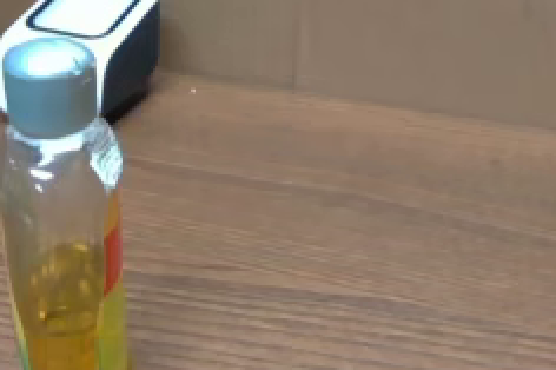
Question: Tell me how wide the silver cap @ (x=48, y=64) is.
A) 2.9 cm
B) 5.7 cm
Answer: A) 2.9 cm

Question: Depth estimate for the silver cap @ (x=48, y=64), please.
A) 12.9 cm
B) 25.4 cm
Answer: B) 25.4 cm

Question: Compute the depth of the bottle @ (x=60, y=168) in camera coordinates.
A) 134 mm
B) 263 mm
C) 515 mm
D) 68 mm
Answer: B) 263 mm

